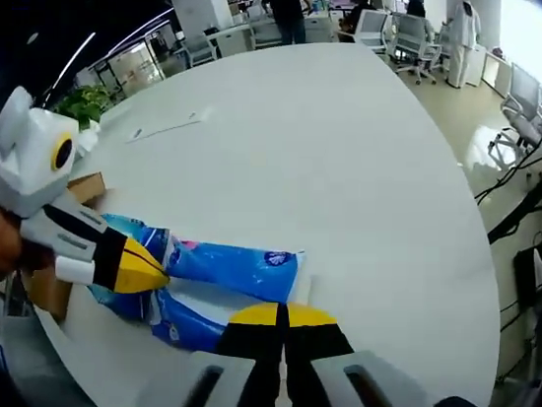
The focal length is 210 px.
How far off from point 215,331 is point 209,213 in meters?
0.150

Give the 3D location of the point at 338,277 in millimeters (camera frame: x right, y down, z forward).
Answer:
(58, 64, 166)

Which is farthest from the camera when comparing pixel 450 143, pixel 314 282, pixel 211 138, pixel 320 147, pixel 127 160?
pixel 450 143

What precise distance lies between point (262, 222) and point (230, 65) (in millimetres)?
713

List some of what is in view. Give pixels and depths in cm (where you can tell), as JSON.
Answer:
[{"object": "pack", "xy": [232, 270], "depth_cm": 13.9}, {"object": "table", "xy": [340, 146], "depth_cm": 25.8}, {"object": "brown cardboard shoe box", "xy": [87, 190]}, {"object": "potted plant", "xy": [85, 103]}]

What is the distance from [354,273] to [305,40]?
2.926 metres

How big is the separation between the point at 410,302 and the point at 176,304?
0.194m

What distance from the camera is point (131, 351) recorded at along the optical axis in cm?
15.4

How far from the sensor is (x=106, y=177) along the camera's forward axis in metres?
0.394

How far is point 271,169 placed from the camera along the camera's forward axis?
259 millimetres

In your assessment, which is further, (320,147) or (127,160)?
(127,160)

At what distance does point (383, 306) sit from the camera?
13.9 cm

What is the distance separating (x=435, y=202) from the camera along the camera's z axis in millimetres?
179

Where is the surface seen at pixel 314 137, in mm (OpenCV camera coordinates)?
(61, -94, 280)

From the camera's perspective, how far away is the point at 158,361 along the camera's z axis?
14.6 cm

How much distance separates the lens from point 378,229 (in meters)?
0.181

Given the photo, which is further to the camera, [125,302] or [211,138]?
[211,138]

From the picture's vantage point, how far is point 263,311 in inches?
3.57
